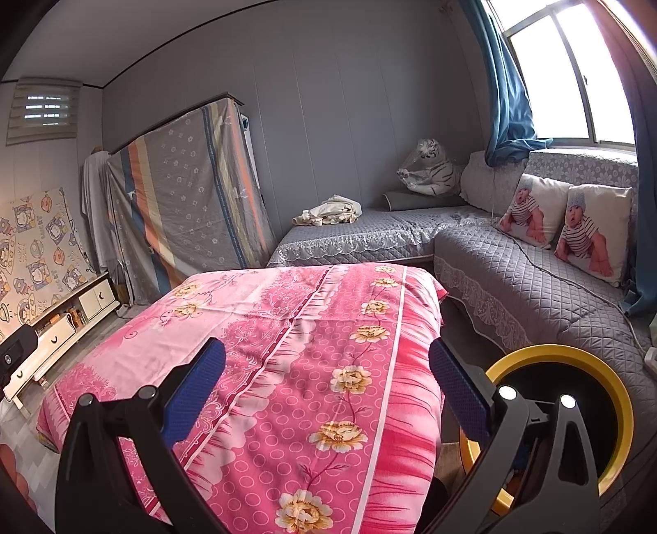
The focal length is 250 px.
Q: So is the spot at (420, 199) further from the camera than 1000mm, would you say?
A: Yes
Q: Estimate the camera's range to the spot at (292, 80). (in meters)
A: Maybe 1.860m.
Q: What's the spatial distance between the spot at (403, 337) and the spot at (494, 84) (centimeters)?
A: They're about 192.2cm apart.
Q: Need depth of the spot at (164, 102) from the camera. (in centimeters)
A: Close to 185.1cm.
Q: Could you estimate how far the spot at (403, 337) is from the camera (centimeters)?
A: Estimated at 34.2cm.
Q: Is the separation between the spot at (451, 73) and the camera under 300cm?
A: Yes
